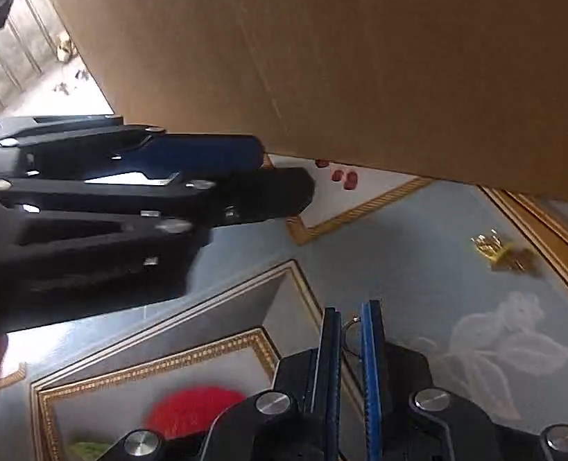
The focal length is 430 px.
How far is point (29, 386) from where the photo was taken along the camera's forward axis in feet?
0.515

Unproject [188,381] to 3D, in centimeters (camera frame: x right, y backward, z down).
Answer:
(-3.4, -13.7, 5.1)

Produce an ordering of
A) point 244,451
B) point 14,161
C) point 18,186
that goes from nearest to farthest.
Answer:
point 244,451, point 18,186, point 14,161

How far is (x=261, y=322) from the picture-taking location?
0.467 feet

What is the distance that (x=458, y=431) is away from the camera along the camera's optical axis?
2.58 inches

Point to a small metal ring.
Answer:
(352, 328)

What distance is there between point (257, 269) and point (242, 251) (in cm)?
1.2

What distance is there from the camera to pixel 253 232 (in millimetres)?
168

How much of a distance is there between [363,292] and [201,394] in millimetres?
64

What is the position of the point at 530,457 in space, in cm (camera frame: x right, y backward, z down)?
(4.2, -5.8, 4.1)

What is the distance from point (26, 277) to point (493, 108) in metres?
0.133

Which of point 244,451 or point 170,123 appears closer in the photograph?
point 244,451

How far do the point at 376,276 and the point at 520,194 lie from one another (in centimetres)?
6.3

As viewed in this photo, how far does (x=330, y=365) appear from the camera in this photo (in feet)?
0.308

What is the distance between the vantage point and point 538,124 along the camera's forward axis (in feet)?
0.364

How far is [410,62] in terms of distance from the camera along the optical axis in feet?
0.388

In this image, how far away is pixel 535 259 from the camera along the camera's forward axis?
12.2cm

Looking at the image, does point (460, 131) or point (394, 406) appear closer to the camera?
point (394, 406)
